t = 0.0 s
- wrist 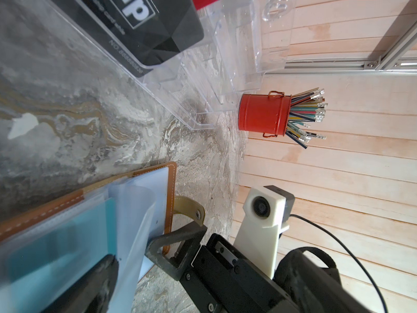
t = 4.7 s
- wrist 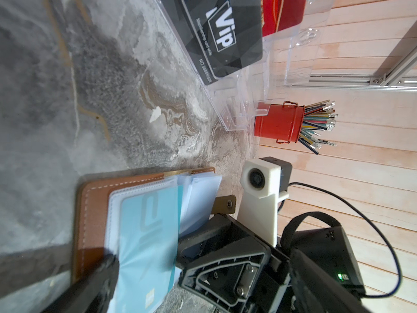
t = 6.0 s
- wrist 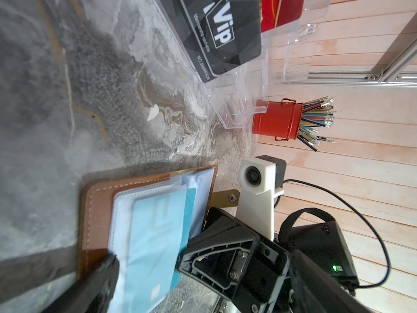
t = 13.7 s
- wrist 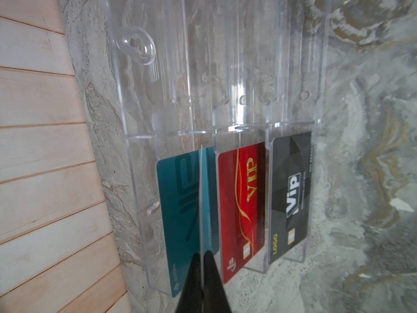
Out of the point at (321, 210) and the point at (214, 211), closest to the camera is the point at (214, 211).
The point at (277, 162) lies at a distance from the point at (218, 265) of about 7.6 cm.
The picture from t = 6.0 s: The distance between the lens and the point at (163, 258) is 12.7 cm.
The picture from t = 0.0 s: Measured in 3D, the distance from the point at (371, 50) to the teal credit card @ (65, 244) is 82.6 cm.
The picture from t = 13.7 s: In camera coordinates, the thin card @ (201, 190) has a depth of 11.4 cm.
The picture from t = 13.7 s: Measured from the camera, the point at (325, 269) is 15.8 cm away.
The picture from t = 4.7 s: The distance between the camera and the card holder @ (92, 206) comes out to 8.1 cm.
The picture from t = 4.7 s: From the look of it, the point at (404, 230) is 59.4 cm from the camera.
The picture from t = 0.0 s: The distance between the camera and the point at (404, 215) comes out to 56.6 cm.
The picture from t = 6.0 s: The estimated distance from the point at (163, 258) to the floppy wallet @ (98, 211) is 6.8 cm.
